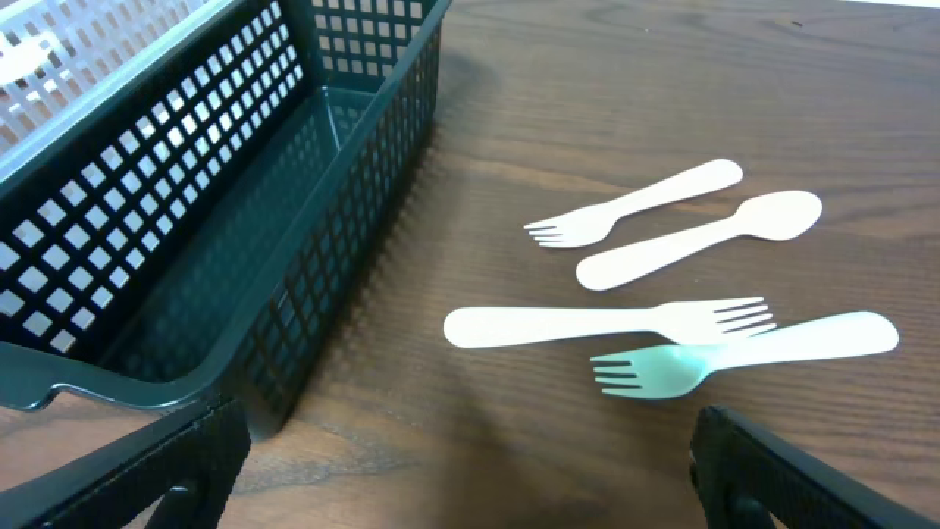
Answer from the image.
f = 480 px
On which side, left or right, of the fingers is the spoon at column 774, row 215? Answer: right
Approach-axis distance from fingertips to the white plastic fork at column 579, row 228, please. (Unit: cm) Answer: 19.7cm
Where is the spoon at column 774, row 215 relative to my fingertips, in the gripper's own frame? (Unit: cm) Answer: 19.0cm right; 2.4cm down; 20.8cm forward
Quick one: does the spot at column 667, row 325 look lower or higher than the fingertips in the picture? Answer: higher
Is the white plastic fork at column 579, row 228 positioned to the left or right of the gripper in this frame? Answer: right
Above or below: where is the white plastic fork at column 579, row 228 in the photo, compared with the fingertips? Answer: above
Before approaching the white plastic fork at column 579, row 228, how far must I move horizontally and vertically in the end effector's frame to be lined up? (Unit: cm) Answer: 6.7cm right; 2.9cm down
